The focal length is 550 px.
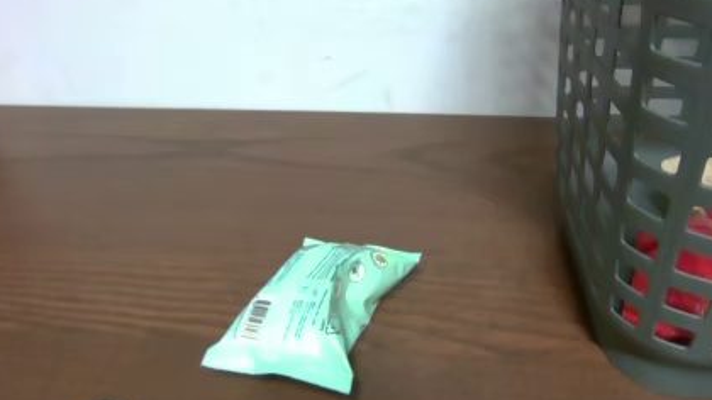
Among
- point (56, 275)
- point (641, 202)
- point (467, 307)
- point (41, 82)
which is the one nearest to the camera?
point (641, 202)

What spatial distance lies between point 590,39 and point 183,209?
13.34 inches

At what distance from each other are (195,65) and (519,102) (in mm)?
358

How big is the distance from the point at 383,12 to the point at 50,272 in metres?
0.384

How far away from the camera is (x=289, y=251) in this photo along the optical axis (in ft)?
1.356

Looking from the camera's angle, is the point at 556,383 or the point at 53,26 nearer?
the point at 556,383

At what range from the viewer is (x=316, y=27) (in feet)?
1.936

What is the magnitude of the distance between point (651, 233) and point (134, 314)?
309 mm

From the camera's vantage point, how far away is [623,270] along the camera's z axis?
0.262m

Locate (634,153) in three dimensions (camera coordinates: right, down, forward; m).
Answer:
(0.117, -0.020, 0.225)

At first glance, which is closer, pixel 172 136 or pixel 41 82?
pixel 172 136

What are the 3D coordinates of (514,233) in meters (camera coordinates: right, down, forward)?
(0.123, 0.026, 0.418)

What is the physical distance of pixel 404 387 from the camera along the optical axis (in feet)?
0.982

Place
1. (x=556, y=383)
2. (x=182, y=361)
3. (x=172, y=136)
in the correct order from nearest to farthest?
(x=556, y=383) < (x=182, y=361) < (x=172, y=136)

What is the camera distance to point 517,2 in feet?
1.791

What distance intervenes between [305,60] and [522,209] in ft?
0.967

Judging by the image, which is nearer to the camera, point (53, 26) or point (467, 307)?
point (467, 307)

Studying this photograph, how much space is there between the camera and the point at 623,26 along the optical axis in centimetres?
22.7

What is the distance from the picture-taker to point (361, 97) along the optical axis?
622 mm

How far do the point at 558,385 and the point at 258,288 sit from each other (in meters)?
0.203

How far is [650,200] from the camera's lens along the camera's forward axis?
235 mm

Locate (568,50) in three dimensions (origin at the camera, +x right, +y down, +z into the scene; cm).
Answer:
(14.0, -9.8, 36.0)

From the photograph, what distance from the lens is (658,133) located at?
20.7 centimetres
